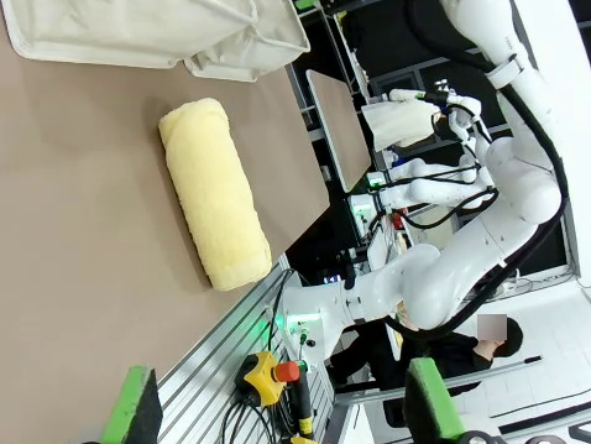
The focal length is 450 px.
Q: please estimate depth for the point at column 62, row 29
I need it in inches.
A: Depth: 12.4 inches.
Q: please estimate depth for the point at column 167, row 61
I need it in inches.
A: Depth: 20.7 inches.
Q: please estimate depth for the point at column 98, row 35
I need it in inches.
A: Depth: 13.7 inches.
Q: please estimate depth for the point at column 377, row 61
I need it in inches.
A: Depth: 177.9 inches.
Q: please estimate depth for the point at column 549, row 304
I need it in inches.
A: Depth: 168.8 inches.
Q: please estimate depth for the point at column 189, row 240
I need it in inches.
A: Depth: 19.7 inches.
